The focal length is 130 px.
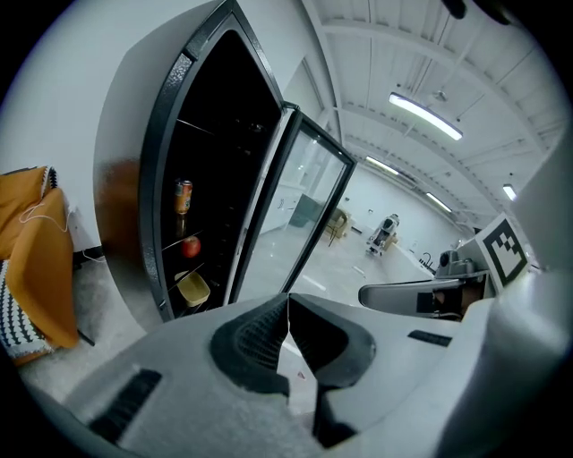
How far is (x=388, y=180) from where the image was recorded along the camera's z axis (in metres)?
4.130

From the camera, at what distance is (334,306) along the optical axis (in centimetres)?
8.2

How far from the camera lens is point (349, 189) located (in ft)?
15.514

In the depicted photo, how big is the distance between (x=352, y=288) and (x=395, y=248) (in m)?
2.100

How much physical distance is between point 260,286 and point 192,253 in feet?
1.550

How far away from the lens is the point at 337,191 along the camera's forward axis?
2.005ft

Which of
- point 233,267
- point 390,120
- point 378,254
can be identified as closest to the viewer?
point 233,267

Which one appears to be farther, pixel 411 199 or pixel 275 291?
pixel 411 199

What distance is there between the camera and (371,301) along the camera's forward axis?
118mm

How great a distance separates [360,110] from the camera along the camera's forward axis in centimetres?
211.5

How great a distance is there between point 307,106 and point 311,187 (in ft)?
7.802

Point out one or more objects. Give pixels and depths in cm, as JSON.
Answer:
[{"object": "yellow container", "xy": [192, 288], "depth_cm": 49.7}, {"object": "red apple", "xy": [191, 248], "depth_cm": 40.4}, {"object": "can", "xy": [183, 196], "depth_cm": 37.2}]

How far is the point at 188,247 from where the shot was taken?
39.7cm

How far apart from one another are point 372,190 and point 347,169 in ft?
16.288

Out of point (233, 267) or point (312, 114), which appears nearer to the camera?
point (233, 267)

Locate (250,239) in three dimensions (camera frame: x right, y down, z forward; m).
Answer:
(-0.138, 0.043, 0.499)

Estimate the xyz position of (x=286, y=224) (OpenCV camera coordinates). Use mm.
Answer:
(-3, -14, 612)

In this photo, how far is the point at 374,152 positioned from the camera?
11.173ft
